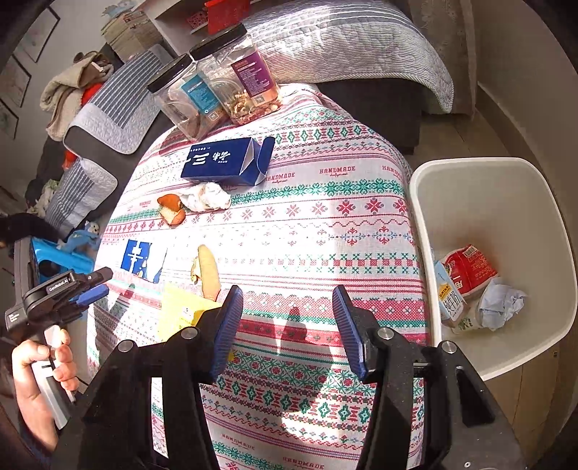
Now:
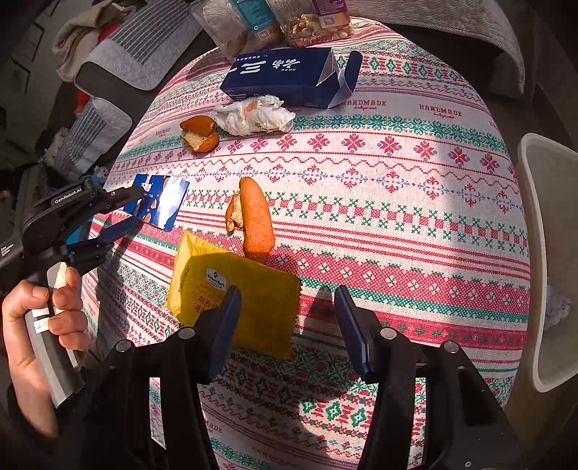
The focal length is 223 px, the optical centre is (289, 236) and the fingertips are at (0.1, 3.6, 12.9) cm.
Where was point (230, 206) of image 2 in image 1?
[193, 264]
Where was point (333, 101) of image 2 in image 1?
[258, 179]
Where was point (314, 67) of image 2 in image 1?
[238, 158]
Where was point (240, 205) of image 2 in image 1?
[199, 264]
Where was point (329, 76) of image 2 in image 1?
[248, 164]
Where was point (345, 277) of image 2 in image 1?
[277, 306]
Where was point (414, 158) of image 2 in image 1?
[310, 217]
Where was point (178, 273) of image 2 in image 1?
[164, 311]
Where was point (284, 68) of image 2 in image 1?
[220, 160]
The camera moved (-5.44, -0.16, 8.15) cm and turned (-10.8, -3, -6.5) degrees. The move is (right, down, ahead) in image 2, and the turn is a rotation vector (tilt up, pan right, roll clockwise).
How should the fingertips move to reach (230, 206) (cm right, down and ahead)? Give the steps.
Same point in image 1: (193, 264)
Lens distortion: too large to triangulate
Estimated depth ≈ 17.2 cm
Right of the camera ≈ -4.7 cm
Down from the camera ≈ -2.4 cm
Offset = (right, down, depth) - fingertips = (-4.7, -2.4, 17.2) - (0.1, 3.6, 12.9) = (-4.8, -6.0, 4.3) cm
Is that point where the fingertips would close? no
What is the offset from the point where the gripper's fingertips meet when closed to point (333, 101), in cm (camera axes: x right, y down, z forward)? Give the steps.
Same point in image 1: (258, 179)
Lens distortion: too large to triangulate
Estimated depth ≈ 16.3 cm
Right of the camera ≈ 3.8 cm
Down from the camera ≈ -11.6 cm
Offset = (right, down, depth) - fingertips = (3.8, -11.6, 16.3) - (0.1, 3.6, 12.9) = (3.7, -15.2, 3.4) cm
Is that point where the fingertips would close? no
